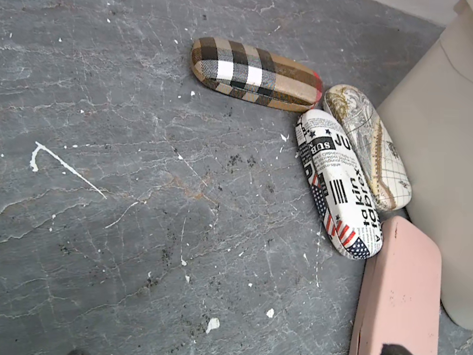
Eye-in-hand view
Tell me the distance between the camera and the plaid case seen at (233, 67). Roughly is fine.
Estimated at 13in.

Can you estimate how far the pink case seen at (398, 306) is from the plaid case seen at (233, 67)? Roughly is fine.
Somewhere around 10in.

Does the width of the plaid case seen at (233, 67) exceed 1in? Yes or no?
yes

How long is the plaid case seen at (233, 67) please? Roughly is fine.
Around 6in, longest side.

